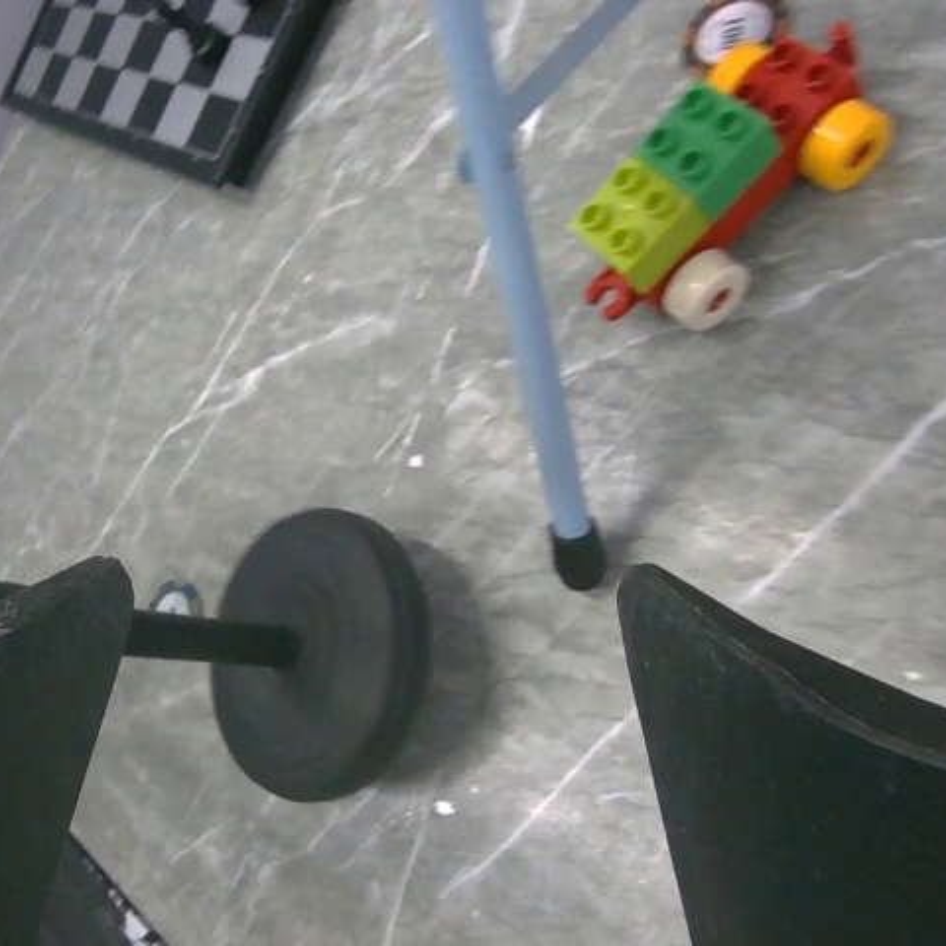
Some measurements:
**Question:** If a wipe transition reveals the image starting from the left edge, is the gripper revealed before or after the multicoloured block toy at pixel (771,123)? Format: JSON
**Answer:** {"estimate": "before"}

**Question:** If the two vertical halves of the frame changed places, would the multicoloured block toy be found to the left of the centre line? Format: JSON
**Answer:** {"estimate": "yes"}

